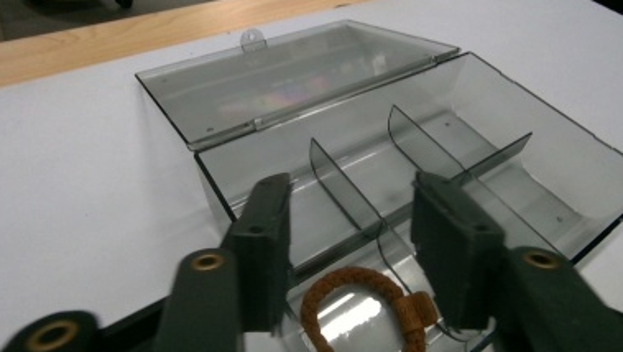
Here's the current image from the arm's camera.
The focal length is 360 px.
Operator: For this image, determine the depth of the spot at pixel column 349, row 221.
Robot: 7.3 inches.
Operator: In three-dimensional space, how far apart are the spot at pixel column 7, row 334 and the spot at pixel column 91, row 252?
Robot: 1.6 inches.
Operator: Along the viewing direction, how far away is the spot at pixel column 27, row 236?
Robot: 6.7 inches.
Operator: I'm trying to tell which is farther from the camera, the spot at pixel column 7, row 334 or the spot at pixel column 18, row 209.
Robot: The spot at pixel column 18, row 209.
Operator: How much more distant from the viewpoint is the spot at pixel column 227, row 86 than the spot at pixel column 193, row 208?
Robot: 1.6 inches.
